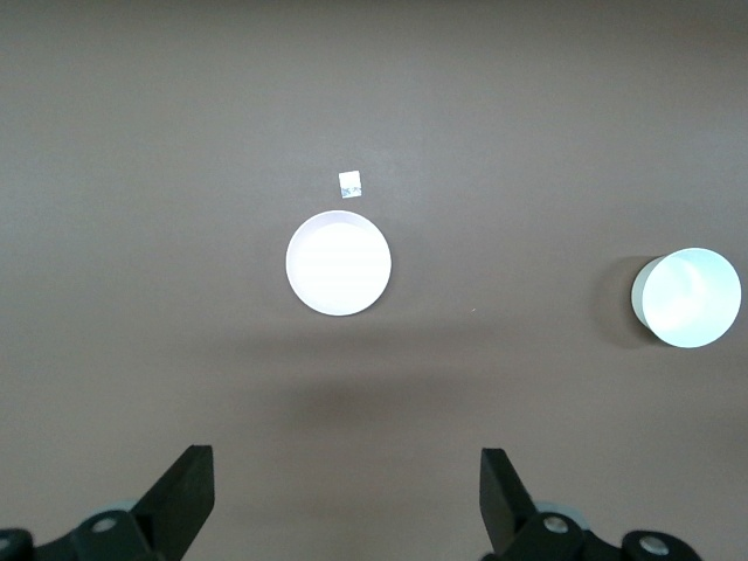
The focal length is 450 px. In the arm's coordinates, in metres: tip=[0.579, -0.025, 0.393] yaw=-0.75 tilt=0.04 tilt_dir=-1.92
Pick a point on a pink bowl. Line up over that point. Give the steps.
Pink bowl: pixel (339, 263)
Where the gripper would land: (364, 295)
Error right in the image ~ -0.030 m
Error up in the image ~ 0.041 m
Image right, in the arm's axes = (cos(yaw), sin(yaw)) = (cos(-0.75), sin(-0.75)) = (0.732, -0.682)
Image up, in the arm's axes = (-sin(yaw), cos(yaw)) = (0.682, 0.732)
Move = error right * image right + error up * image up = -0.030 * (0.732, -0.682) + 0.041 * (0.682, 0.732) = (0.006, 0.050) m
Target = tip + move = (0.579, -0.025) + (0.006, 0.050) = (0.585, 0.025) m
Length of the move = sqrt(0.006**2 + 0.050**2) = 0.050 m
Lined up to begin with (within 0.02 m)? 0.050 >= 0.02, so no
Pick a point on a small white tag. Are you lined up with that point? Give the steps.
Small white tag: pixel (350, 182)
Where the gripper would land: (364, 295)
Error right in the image ~ -0.014 m
Error up in the image ~ 0.137 m
Image right, in the arm's axes = (cos(yaw), sin(yaw)) = (cos(-0.75), sin(-0.75)) = (0.732, -0.682)
Image up, in the arm's axes = (-sin(yaw), cos(yaw)) = (0.682, 0.732)
Move = error right * image right + error up * image up = -0.014 * (0.732, -0.682) + 0.137 * (0.682, 0.732) = (0.083, 0.110) m
Target = tip + move = (0.579, -0.025) + (0.083, 0.110) = (0.662, 0.085) m
Length of the move = sqrt(0.083**2 + 0.110**2) = 0.138 m
Lined up (within 0.02 m)? 0.138 >= 0.02, so no
